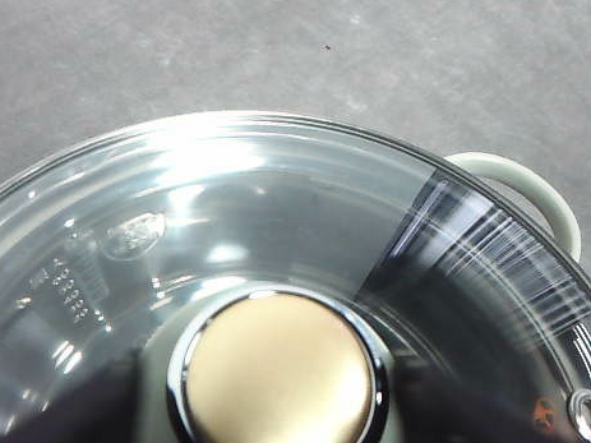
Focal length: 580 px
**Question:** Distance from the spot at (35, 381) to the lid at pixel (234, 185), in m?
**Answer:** 0.104 m

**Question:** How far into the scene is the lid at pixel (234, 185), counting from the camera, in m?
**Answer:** 0.228 m

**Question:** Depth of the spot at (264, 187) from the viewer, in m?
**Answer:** 0.230 m

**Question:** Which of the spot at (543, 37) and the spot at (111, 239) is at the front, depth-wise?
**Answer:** the spot at (111, 239)

